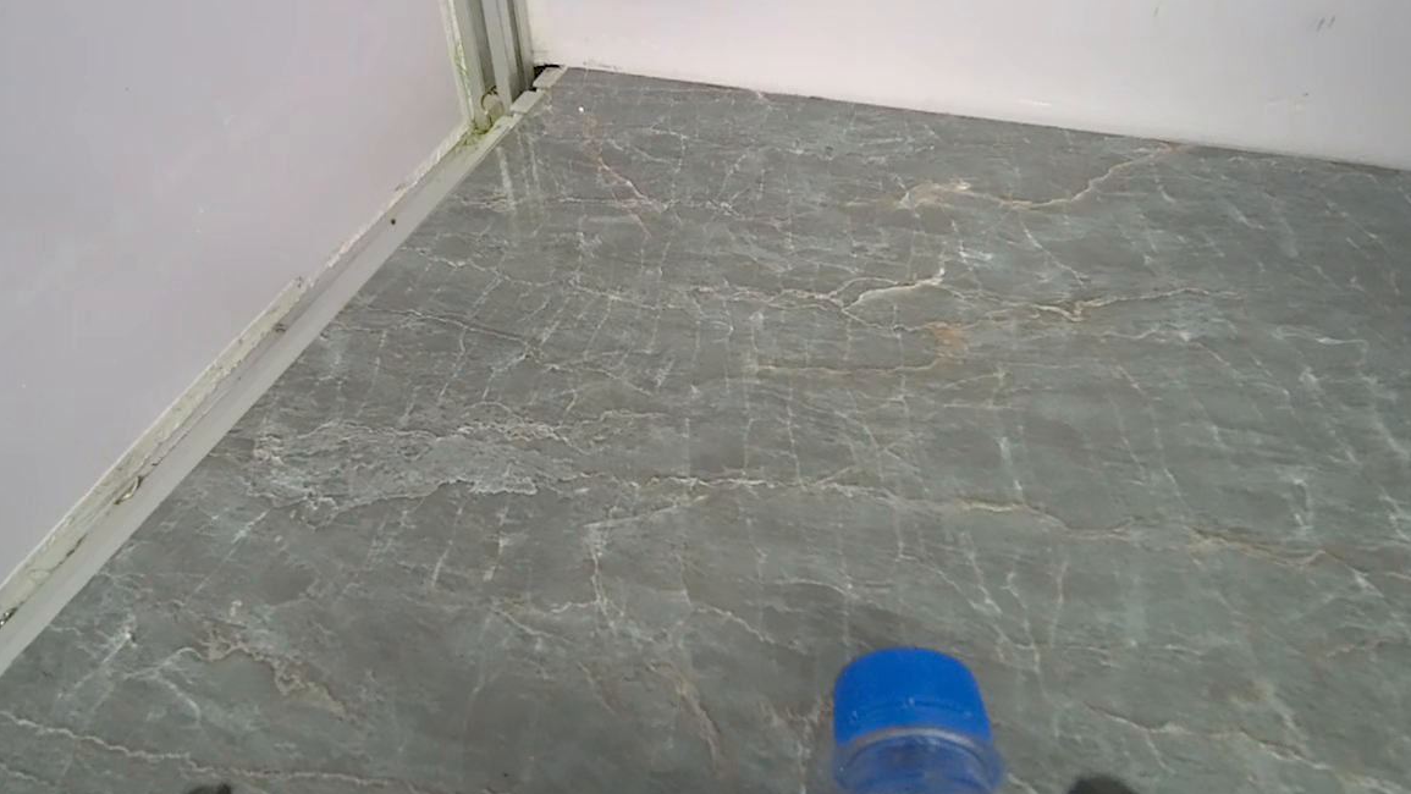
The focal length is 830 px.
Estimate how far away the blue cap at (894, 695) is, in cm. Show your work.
True size ≈ 2.8 cm
Edges: (833, 698), (978, 693)
Apparent size = √((978 − 833)² + (698 − 693)²) = 145 px
Depth = focal length × true size / apparent size = 830 × 2.8 / 145 = 16.0 cm
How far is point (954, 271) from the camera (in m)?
0.313
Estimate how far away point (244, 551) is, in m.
0.242
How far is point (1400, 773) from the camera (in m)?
0.181
